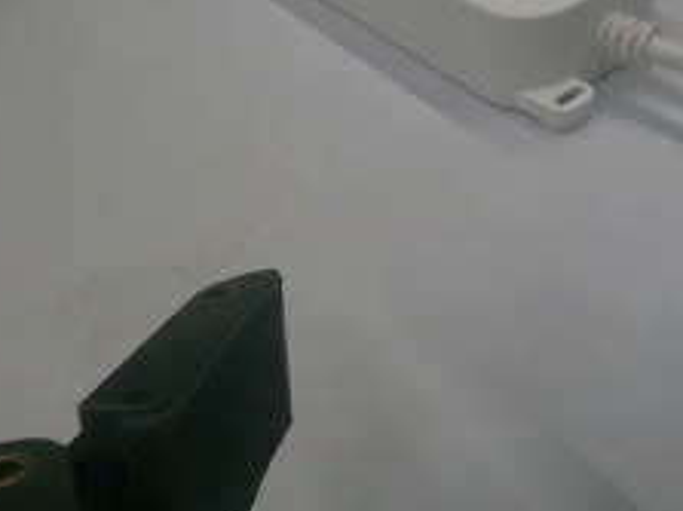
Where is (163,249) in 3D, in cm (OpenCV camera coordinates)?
(-4.5, -0.2, 18.4)

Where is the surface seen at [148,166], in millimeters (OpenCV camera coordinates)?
(-56, -26, 208)

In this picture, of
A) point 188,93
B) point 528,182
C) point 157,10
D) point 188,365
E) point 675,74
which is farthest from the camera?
point 157,10

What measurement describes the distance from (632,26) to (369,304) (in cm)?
11.1

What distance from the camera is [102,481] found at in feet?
0.219

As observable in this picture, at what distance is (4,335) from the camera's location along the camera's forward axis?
0.174 metres

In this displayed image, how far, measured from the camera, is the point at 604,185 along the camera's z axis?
171 mm

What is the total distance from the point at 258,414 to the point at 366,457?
0.178 ft

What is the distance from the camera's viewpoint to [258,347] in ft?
0.286

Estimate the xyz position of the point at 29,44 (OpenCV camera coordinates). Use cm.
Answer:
(-11.3, -7.8, 26.8)

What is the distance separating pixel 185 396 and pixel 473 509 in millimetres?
75

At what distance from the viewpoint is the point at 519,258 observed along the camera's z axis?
0.527ft

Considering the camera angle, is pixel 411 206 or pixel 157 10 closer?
pixel 411 206

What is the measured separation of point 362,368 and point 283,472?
0.028 metres

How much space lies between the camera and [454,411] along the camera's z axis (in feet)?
0.450

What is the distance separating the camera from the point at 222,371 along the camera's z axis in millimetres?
77

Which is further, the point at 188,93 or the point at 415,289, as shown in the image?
the point at 188,93

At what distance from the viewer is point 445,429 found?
0.442 feet

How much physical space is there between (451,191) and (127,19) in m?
0.160

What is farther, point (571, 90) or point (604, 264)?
point (571, 90)

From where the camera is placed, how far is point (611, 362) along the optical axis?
137 millimetres

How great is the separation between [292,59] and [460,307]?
121 mm

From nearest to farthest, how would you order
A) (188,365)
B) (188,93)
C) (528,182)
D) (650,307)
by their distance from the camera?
(188,365), (650,307), (528,182), (188,93)
